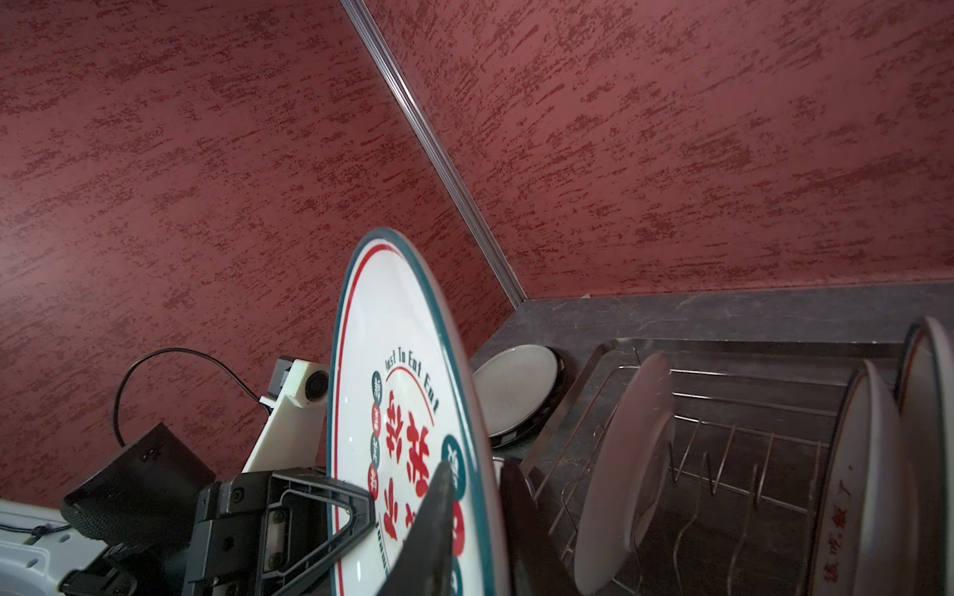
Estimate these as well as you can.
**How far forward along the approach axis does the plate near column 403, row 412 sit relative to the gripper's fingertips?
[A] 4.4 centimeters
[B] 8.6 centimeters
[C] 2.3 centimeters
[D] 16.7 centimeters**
A

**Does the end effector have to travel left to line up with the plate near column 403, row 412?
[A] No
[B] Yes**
B

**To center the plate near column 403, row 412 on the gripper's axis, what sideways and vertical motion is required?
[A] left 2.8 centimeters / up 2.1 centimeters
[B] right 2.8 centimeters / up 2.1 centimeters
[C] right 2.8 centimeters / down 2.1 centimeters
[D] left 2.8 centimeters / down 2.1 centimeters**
D

